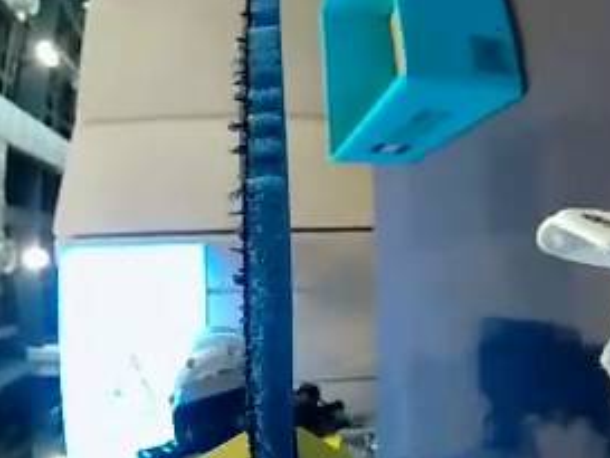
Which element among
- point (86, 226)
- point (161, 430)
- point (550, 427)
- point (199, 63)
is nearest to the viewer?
point (550, 427)

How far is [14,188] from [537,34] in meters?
7.203

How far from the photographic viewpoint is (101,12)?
2.231 metres

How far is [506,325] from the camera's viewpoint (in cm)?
50.4

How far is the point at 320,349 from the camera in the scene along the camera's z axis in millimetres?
2112

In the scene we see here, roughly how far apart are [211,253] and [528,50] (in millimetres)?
1716

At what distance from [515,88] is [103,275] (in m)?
1.775

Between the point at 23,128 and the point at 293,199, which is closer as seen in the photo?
the point at 293,199

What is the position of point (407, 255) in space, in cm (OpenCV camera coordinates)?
(18.3, 4.6, 82.3)

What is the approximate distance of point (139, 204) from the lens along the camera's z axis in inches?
80.57

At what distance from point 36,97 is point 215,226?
558.8 centimetres

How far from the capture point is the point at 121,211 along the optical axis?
202.0cm

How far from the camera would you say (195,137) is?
2.222 meters

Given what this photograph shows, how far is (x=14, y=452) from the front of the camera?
5.702m

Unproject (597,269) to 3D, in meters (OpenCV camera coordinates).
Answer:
(0.255, 0.031, 0.352)

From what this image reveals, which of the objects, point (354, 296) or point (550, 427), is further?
point (354, 296)

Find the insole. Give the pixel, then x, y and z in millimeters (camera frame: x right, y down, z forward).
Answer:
(262, 271), at (-7, 7, 81)

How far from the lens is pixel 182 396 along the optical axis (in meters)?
0.282
